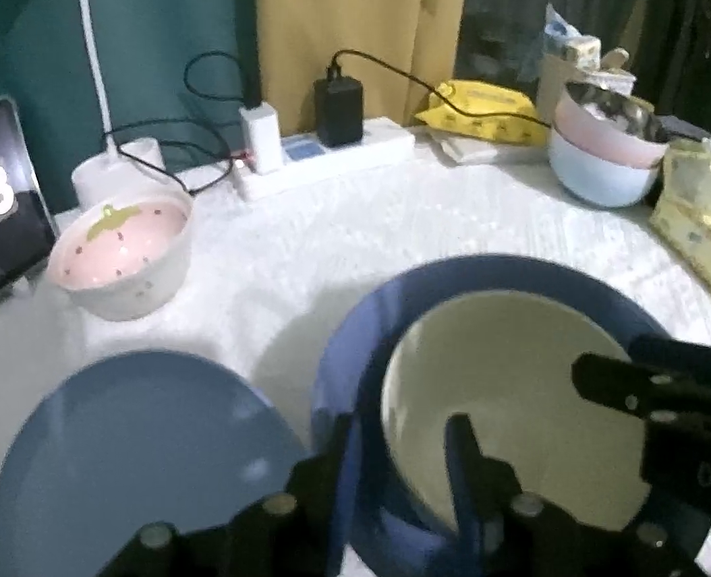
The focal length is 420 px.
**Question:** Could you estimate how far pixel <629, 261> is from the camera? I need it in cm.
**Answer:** about 31.0 centimetres

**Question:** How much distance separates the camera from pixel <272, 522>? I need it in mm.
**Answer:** about 70 millimetres

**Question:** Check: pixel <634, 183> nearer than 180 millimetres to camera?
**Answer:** no

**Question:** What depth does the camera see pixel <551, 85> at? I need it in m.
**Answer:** about 0.444 metres

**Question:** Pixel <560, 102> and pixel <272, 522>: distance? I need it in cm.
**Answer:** about 40.2 centimetres

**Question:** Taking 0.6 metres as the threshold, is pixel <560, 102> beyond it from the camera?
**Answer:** no

